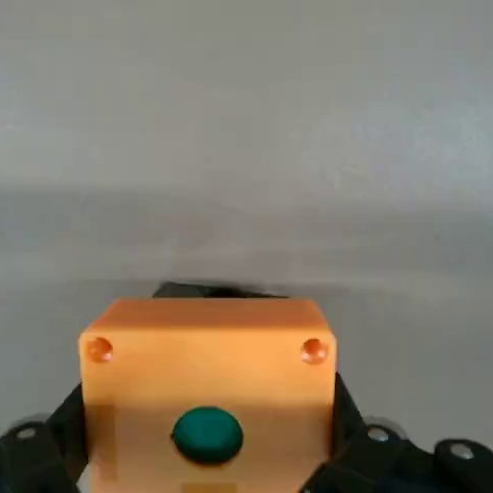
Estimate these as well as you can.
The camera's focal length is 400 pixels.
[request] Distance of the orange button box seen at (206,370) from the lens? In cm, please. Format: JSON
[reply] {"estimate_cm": 11.6}
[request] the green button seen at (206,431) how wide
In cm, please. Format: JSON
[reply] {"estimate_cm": 2.2}
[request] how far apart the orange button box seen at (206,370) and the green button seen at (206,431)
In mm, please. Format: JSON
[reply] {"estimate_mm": 20}
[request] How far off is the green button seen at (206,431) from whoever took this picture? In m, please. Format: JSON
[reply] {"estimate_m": 0.120}
